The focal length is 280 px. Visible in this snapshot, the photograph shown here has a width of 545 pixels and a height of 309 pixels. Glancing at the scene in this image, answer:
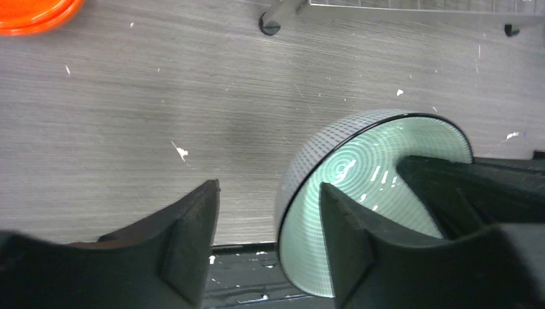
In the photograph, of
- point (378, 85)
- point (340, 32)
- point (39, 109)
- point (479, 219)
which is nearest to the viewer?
point (479, 219)

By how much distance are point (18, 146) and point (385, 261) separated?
303 millimetres

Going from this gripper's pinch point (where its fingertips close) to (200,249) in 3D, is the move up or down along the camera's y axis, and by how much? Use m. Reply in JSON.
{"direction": "down", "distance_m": 0.020}

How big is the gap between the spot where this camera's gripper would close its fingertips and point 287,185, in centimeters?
2.8

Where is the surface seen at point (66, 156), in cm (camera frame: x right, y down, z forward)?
(-18.7, 0.0, 25.0)

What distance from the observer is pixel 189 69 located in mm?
276

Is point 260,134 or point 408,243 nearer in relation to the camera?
point 408,243

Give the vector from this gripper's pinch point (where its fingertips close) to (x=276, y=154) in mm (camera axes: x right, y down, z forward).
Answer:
(7, -19, 164)

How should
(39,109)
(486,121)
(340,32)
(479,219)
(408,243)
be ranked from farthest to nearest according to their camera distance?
(486,121) > (340,32) > (39,109) > (479,219) > (408,243)

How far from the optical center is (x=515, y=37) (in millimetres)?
415

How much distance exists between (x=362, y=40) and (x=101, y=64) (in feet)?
0.925

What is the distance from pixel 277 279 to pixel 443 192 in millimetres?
233

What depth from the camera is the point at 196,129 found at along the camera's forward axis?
11.14 inches

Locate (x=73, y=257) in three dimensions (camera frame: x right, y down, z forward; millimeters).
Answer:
(-32, 16, 44)

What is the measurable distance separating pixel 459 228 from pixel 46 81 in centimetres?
32.9

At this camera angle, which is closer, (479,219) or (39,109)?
(479,219)

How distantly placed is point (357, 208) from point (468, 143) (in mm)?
77

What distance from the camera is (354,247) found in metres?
0.086

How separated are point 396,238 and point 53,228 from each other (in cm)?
29.7

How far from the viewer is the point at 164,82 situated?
27.0 cm

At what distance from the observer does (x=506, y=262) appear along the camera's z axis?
3.5 centimetres

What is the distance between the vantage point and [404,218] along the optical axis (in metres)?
0.175

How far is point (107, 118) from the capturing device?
0.257m

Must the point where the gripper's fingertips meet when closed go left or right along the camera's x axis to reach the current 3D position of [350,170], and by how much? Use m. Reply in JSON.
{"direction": "right", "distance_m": 0.051}

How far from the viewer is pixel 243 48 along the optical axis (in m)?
0.290

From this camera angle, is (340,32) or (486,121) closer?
(340,32)

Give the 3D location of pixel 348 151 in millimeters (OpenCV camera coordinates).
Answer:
(45, -3, 164)
